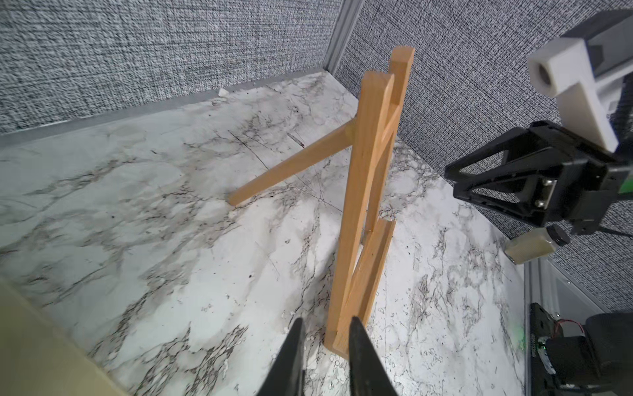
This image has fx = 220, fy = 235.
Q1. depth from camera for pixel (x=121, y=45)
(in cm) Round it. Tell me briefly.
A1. From the lens, pixel (x=121, y=45) is about 29 centimetres away.

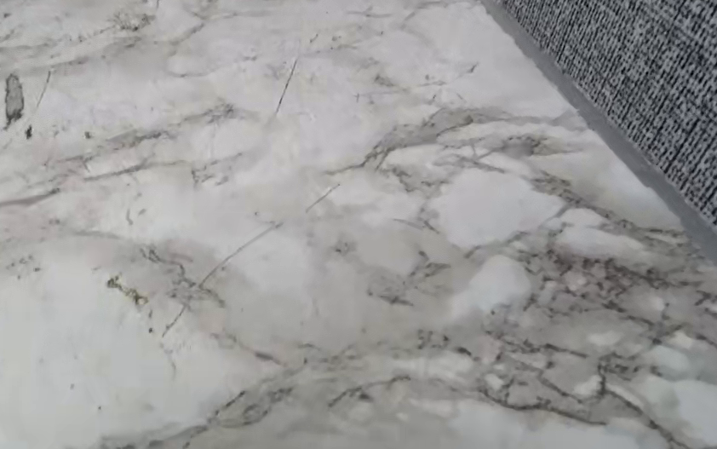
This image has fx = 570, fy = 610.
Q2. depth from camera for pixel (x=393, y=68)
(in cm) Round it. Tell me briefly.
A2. From the lens, pixel (x=393, y=68) is about 33 centimetres away.

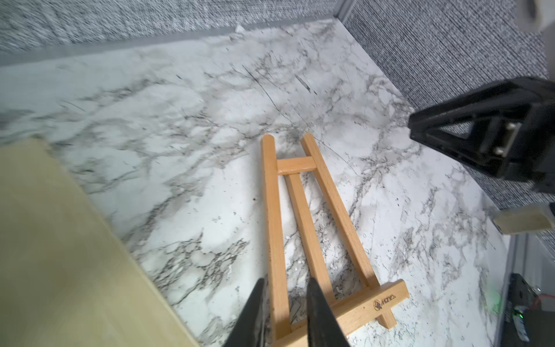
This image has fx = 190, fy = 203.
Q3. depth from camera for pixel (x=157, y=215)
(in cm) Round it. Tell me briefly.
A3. From the lens, pixel (x=157, y=215) is about 21 centimetres away.

